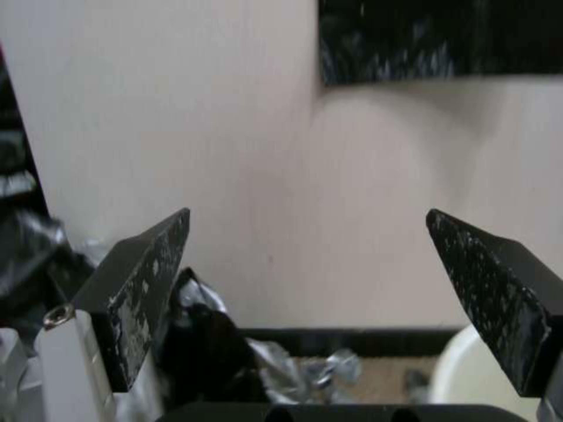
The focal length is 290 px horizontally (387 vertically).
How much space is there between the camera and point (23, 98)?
0.416m

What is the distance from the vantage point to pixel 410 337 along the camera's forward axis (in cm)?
54.3

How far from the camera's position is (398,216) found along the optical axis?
474 mm

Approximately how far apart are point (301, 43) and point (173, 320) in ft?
1.082

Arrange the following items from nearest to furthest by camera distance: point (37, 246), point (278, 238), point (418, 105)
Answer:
point (37, 246) < point (418, 105) < point (278, 238)

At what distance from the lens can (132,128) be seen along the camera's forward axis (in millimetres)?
430

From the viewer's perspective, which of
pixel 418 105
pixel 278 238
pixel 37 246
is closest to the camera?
pixel 37 246

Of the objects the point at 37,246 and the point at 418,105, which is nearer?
the point at 37,246

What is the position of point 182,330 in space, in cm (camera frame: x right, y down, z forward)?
(-13.1, 12.0, 38.3)

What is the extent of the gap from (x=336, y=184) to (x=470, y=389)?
0.277 meters

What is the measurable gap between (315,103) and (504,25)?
0.805 feet

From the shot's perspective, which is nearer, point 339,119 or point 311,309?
point 339,119

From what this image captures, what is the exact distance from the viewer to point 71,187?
459 millimetres

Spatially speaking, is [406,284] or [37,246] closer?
[37,246]

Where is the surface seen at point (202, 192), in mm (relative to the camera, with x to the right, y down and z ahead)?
(-125, -23, 462)

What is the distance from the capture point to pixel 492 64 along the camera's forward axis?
14.60 inches

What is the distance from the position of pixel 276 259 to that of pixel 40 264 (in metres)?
0.322

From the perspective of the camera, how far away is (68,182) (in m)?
0.456

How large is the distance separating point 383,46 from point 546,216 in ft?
1.198

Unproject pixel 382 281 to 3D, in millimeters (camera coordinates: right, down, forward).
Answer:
(183, 94, 511)

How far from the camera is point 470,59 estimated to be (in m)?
0.368

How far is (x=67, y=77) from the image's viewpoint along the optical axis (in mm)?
408

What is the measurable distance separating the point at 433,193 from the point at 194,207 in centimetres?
38.9
